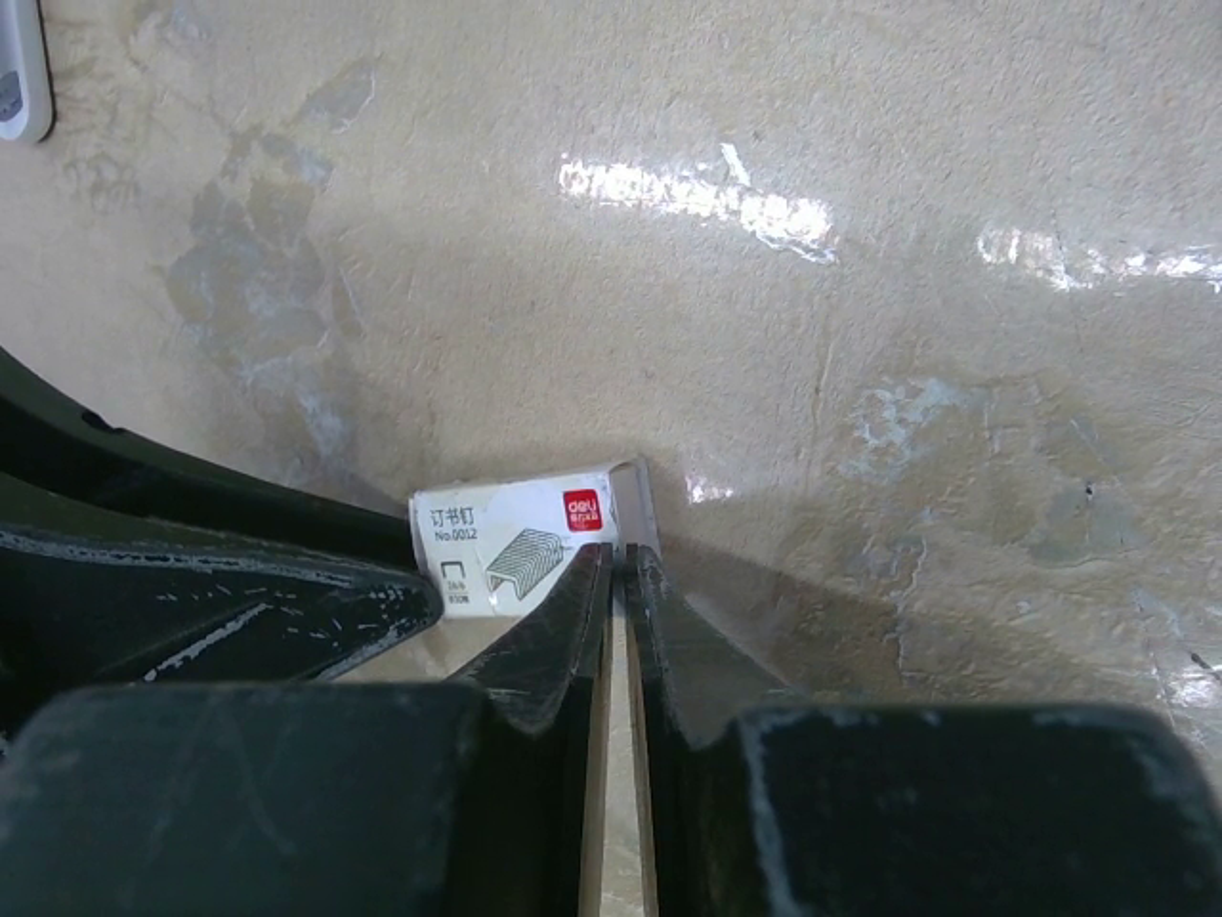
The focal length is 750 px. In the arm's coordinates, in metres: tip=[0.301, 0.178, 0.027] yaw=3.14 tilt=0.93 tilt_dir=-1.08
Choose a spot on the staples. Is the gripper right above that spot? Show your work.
Staples: pixel (518, 545)
Going straight down, the gripper lands at: (659, 547)
Gap right in the picture ≈ -0.025 m
Gap up in the picture ≈ 0.001 m
Picture right, in the arm's axes = (cos(yaw), sin(yaw)) = (cos(3.14), sin(3.14)) = (-1.000, 0.002)
Picture up, in the arm's axes = (-sin(yaw), cos(yaw)) = (-0.002, -1.000)
Move = gap right × picture right + gap up × picture up = -0.025 × (-1.000, 0.002) + 0.001 × (-0.002, -1.000) = (0.025, -0.001) m
Goal = tip + move = (0.301, 0.178) + (0.025, -0.001) = (0.326, 0.177) m
Length of the move = √(0.025² + (-0.001)²) = 0.025 m
Lined up (within 0.02 m)? 0.025 ≥ 0.02, so no
